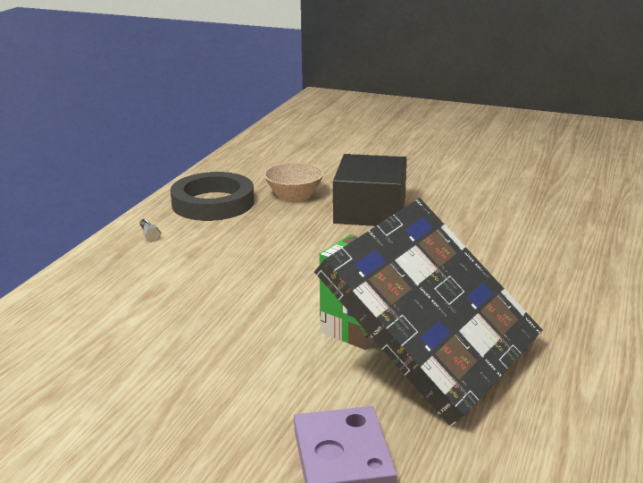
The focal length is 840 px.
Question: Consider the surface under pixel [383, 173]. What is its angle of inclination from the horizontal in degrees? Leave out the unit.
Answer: 0

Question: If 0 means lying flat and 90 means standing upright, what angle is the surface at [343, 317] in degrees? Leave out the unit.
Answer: 90

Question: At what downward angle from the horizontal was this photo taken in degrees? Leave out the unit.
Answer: 26

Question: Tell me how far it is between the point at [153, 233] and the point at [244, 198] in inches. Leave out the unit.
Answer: 5

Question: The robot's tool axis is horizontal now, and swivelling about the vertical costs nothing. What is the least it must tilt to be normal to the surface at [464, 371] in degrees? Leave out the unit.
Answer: 54

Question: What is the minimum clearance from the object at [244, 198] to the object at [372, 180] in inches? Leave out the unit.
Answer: 5

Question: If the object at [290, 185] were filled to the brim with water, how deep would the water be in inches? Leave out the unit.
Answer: 1

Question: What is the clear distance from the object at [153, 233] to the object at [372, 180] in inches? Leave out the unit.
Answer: 9

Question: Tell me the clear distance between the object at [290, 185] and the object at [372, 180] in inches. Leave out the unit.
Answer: 1

